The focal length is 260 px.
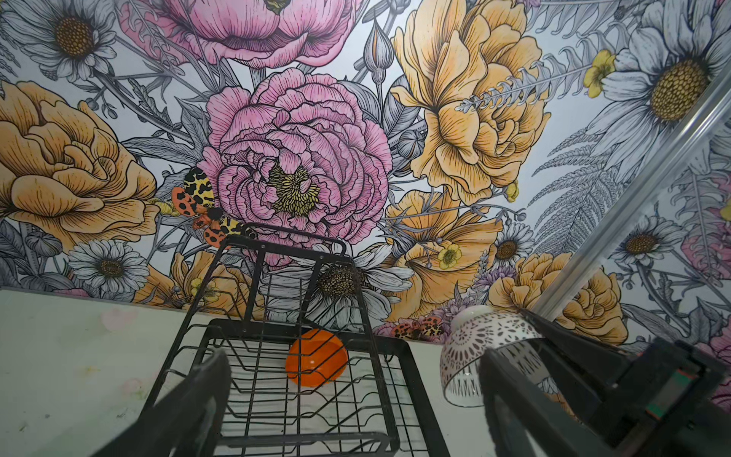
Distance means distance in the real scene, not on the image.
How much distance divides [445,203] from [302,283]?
0.349m

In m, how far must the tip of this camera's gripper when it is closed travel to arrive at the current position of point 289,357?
0.421

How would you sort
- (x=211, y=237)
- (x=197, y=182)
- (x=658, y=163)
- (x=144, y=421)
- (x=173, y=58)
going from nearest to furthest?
(x=144, y=421)
(x=173, y=58)
(x=197, y=182)
(x=211, y=237)
(x=658, y=163)

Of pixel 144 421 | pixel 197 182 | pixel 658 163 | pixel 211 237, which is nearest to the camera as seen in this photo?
pixel 144 421

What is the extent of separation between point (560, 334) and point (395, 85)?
0.379 metres

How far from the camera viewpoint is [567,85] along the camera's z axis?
463mm

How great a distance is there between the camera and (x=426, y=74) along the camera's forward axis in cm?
42.3

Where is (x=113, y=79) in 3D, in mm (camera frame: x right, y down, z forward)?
(-345, -188, 365)

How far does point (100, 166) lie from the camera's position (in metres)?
0.413

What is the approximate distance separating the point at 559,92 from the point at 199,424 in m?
0.634

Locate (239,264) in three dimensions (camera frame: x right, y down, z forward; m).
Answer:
(-0.241, 0.085, 0.529)

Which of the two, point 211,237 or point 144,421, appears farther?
point 211,237

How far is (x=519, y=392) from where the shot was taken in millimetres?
76

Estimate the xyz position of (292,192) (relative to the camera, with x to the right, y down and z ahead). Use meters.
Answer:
(-0.117, -0.049, 0.476)

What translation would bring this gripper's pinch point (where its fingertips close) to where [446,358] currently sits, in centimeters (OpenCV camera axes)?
(8.5, 7.0, 14.5)

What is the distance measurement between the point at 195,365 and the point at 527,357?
0.469 meters

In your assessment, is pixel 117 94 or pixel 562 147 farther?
pixel 562 147

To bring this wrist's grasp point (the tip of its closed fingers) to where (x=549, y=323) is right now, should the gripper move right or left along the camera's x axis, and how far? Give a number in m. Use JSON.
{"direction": "right", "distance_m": 0.163}

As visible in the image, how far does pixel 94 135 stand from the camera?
0.392 metres

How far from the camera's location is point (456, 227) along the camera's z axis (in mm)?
565

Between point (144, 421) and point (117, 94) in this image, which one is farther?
point (117, 94)

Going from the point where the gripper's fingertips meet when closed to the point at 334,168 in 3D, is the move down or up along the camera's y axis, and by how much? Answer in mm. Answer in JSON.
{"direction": "up", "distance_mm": 139}

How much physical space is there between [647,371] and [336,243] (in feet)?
1.450

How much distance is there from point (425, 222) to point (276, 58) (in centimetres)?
38.8

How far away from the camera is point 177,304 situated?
21.82 inches

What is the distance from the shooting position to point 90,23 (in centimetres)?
33.5

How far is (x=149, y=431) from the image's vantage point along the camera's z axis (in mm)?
61
